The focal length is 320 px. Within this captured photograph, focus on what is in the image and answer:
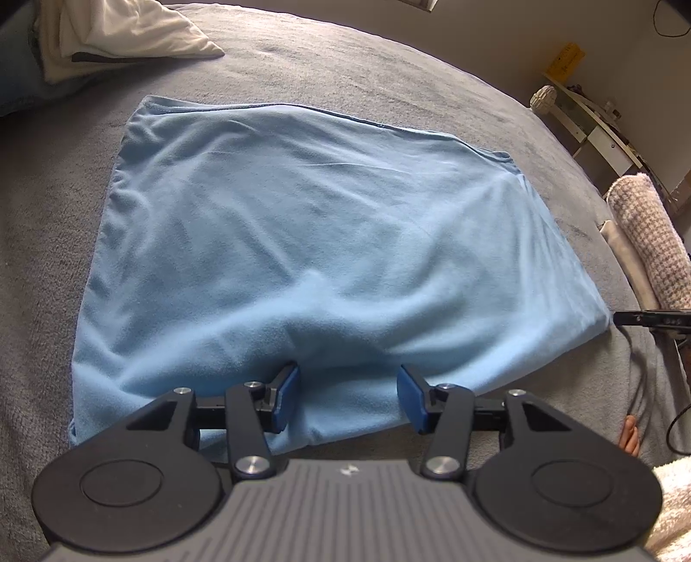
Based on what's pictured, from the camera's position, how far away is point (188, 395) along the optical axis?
0.282ft

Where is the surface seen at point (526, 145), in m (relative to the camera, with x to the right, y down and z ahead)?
(0.354, -0.291, 0.517)

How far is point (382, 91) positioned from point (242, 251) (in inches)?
13.87

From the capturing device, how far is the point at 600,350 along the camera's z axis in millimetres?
260

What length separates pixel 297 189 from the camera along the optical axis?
0.699ft

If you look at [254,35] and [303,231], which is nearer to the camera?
[303,231]

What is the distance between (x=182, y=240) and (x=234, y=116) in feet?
0.428

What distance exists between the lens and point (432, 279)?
0.214m

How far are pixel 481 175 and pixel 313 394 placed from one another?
313 mm

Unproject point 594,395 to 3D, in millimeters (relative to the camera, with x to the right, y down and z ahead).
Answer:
(231, 96, 223)

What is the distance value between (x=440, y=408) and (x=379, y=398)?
0.065 m

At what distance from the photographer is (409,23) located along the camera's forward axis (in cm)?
110.1

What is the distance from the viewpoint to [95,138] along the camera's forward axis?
17.9 cm

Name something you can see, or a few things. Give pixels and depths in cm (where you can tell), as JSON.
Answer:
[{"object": "light blue cloth", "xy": [310, 242], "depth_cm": 19.4}, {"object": "cream pillow", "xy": [129, 30]}, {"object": "grey bed", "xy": [388, 69], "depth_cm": 47.3}]

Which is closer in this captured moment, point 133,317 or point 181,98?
point 133,317

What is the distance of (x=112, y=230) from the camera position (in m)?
0.149

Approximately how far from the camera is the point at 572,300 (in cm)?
27.1

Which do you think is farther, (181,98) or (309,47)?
(309,47)
